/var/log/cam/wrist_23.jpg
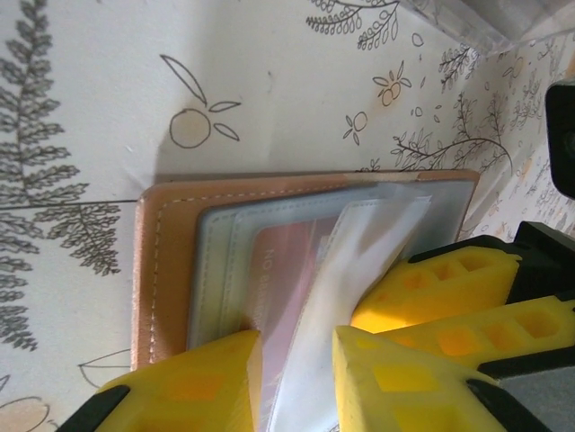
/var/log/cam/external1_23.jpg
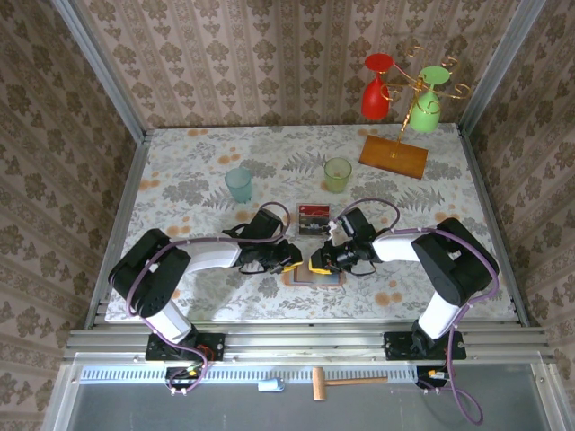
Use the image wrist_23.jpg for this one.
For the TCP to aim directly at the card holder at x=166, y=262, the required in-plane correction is 1.1 in left and 1.2 in up.
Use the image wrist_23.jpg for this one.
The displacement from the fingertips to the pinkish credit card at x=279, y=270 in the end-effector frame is 0.2 in left, 0.7 in up and 0.4 in forward.
